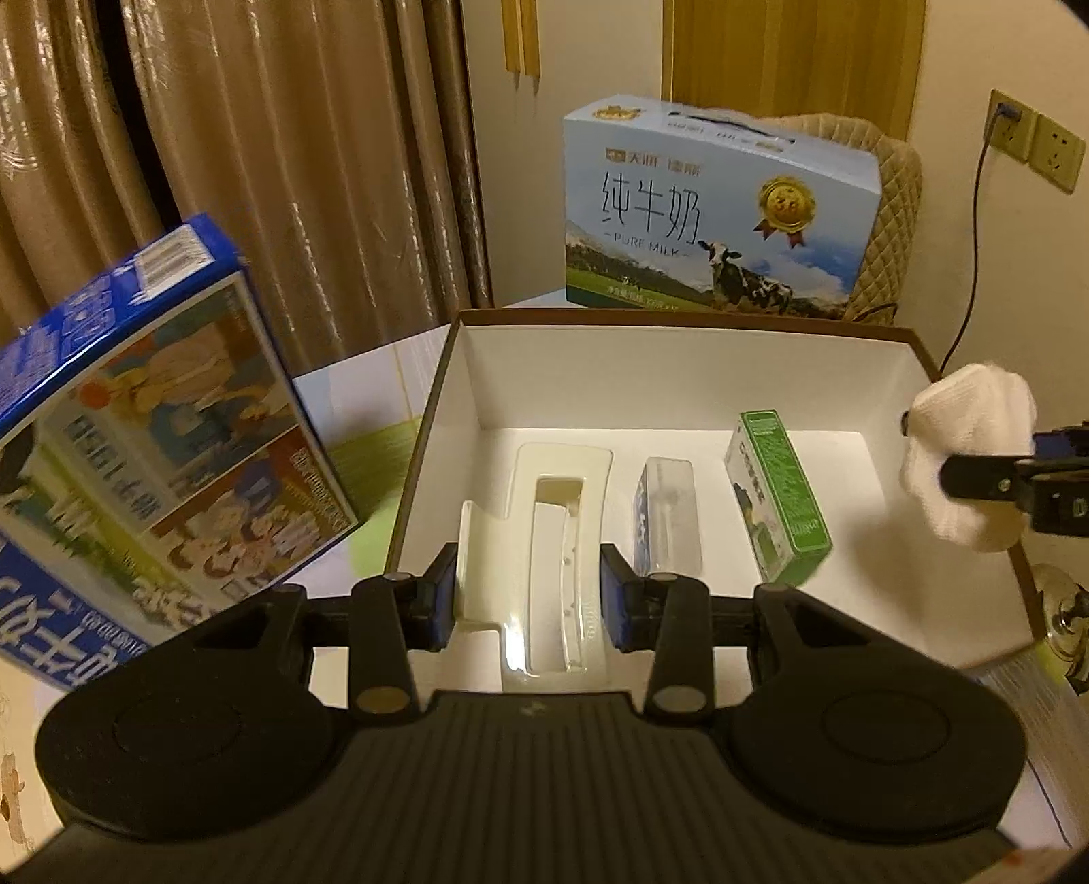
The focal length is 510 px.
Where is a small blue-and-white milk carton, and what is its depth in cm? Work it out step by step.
Position in the image: (664, 517)
Endpoints: (634, 516), (697, 516)
Span in the image = 697 − 634 = 63 px
Real span ≈ 4.2 cm
Depth = focal length × real span / span in the image = 510 × 4.2 / 63 = 34.0 cm
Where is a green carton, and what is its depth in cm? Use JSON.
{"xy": [780, 500], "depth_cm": 28.6}
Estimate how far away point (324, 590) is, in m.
0.32
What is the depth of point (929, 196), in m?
0.57
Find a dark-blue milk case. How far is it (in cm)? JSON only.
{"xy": [157, 436], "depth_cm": 20.0}
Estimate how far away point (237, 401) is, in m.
0.23
